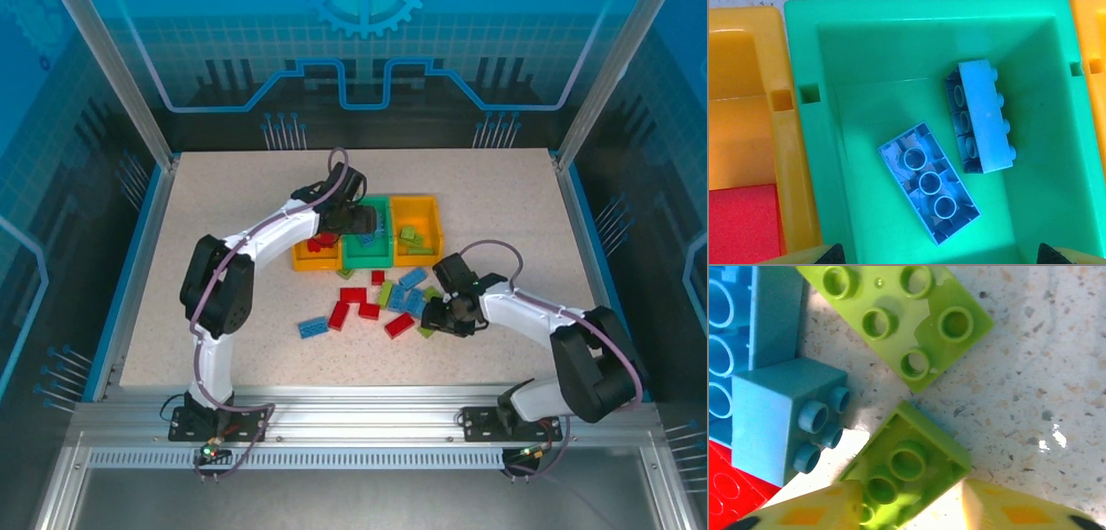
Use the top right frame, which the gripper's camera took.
the green bin near (x=830, y=159) depth estimate: 10.4 centimeters.
the red brick near (x=740, y=224) distance along gripper axis: 3.8 centimeters.
sideways offset of the red brick near (x=740, y=224) from fingertips: Left: 9.3 centimeters.
Aim at the green bin near (x=830, y=159) image vertical direction: Up.
the green bin near (x=830, y=159) lateral displacement: Left: 3.9 centimeters.
